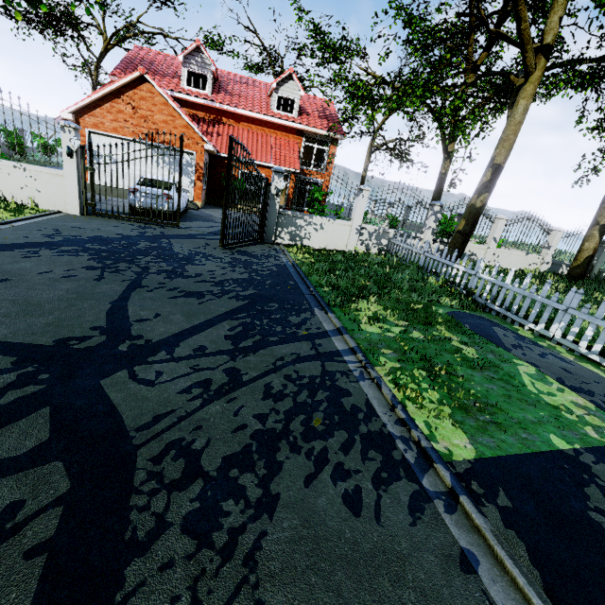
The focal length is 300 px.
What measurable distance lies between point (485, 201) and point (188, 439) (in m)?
12.7

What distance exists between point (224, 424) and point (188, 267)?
4.69m

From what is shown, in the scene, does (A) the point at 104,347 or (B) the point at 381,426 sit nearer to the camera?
(B) the point at 381,426

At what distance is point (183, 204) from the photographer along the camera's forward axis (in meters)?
13.5

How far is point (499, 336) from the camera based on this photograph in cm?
593

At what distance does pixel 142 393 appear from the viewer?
2.78 meters

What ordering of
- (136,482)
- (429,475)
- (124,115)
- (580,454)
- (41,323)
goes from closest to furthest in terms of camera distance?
(136,482) < (429,475) < (580,454) < (41,323) < (124,115)

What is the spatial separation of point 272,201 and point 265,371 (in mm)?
8554

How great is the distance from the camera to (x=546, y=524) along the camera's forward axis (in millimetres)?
2273

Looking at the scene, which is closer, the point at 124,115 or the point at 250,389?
the point at 250,389

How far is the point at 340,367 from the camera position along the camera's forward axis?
3924mm

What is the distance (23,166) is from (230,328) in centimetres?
963

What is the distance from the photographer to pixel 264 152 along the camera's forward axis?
20.8 metres

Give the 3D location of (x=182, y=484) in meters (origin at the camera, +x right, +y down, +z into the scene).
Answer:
(-0.81, 1.24, 2.06)

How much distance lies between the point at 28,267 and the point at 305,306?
4.68 m

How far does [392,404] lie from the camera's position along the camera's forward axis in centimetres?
333

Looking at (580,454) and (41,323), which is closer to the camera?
(580,454)

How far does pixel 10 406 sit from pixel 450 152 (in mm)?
22110

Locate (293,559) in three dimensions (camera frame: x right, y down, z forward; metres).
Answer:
(-0.05, 1.50, 1.77)

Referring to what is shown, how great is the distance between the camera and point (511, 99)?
11.0 m

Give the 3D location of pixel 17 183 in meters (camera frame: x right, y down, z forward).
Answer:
(-8.55, -3.56, 9.08)

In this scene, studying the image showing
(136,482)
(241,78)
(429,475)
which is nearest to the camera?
(136,482)

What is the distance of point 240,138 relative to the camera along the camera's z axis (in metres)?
20.8
